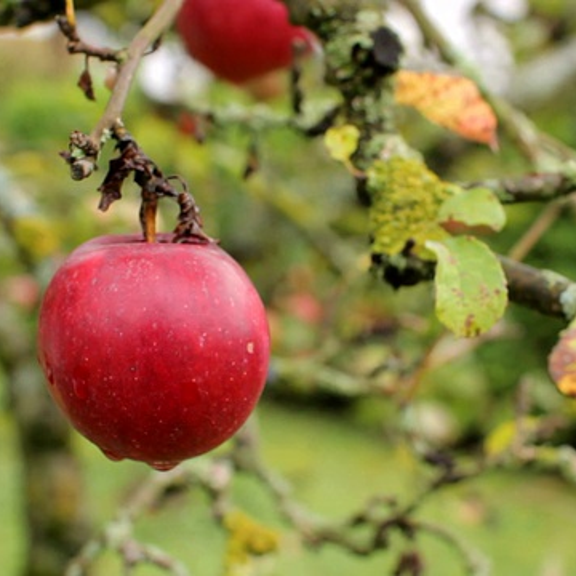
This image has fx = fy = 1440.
Is the ripe red apple at pixel x=154, y=346 small enough across to fit a 40 millimetres opening? Write 1 for yes and 0 for no.
Answer:
0
The yellow leaf at pixel x=448, y=103 — depth in millimetres? Just the number.
Answer:
563
